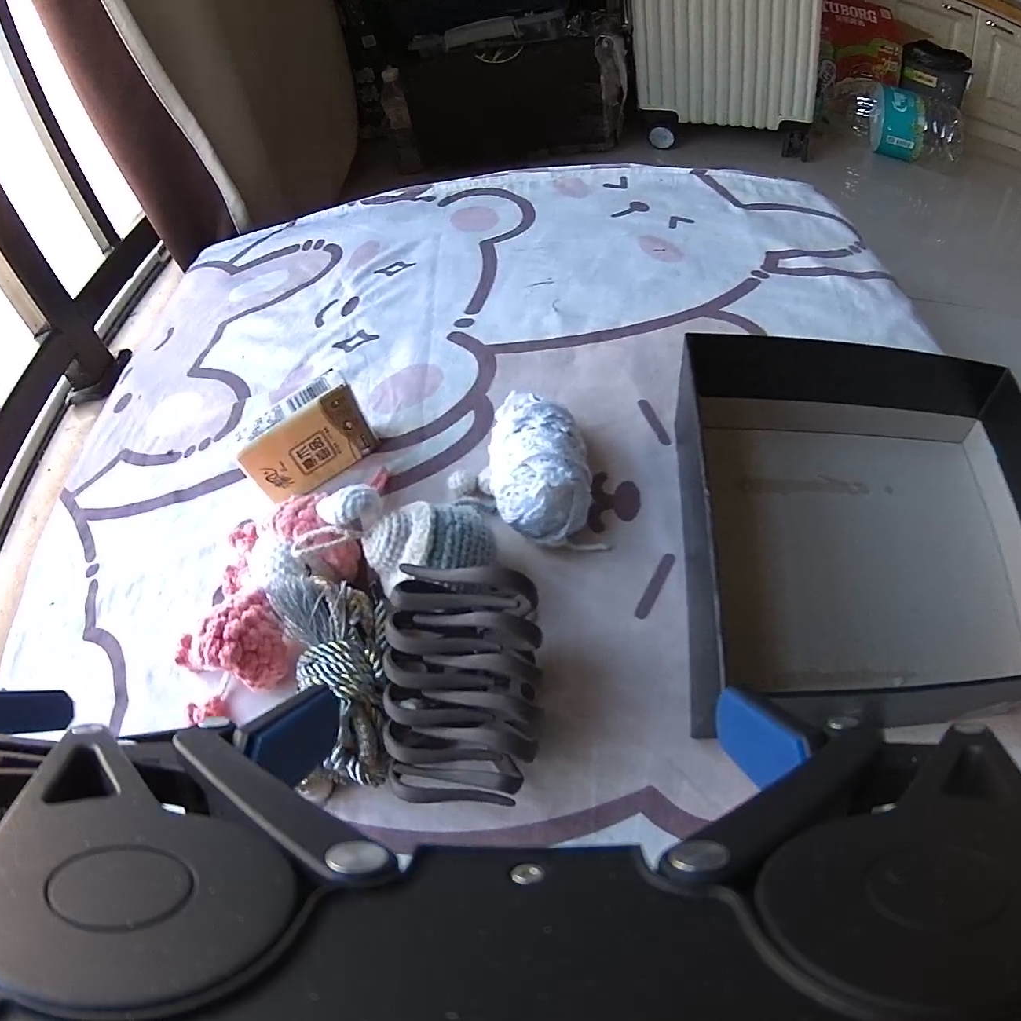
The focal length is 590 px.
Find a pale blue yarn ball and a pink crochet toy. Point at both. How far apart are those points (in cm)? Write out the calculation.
Pale blue yarn ball: pixel (537, 464), depth: about 26.9 cm
Pink crochet toy: pixel (242, 637), depth: about 23.2 cm
Offset in the image plane: about 15.1 cm
Depth offset = 26.9 - 23.2 = 3.7 cm
Straight-line distance = sqrt(offset in the image plane^2 + depth offset^2) = sqrt(15.1^2 + 3.7^2) = 15.5 cm
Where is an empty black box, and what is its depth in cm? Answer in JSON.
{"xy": [709, 550], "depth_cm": 20.3}
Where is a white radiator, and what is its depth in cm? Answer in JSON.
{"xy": [724, 62], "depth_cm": 72.9}
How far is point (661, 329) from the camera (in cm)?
36.1
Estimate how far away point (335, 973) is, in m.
0.039
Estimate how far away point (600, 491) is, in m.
0.301
